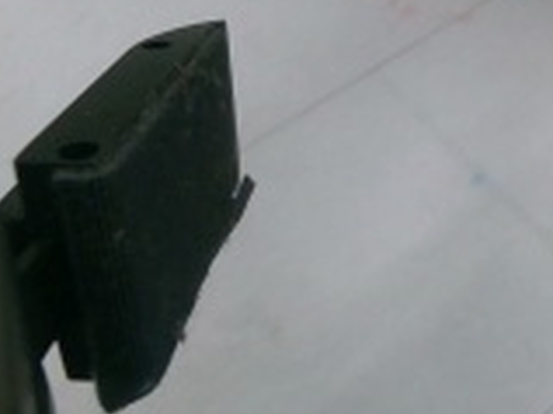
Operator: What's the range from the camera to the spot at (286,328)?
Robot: About 16.6 centimeters
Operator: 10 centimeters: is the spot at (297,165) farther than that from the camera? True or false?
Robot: True
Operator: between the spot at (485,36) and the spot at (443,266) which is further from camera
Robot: The spot at (485,36)
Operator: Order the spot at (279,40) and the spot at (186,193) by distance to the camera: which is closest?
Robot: The spot at (186,193)
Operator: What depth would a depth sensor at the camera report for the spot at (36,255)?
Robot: About 8.5 centimeters
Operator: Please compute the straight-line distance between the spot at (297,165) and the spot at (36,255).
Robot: About 10.6 centimeters
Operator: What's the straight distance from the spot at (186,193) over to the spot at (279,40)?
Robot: About 11.6 centimeters
